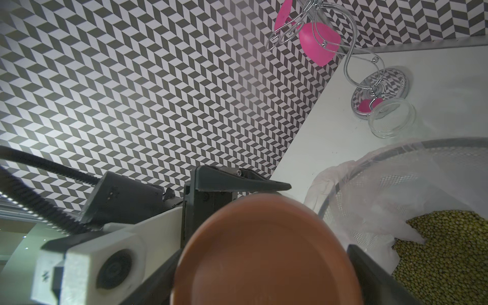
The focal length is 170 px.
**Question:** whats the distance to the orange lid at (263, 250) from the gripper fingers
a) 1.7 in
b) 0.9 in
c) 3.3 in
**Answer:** b) 0.9 in

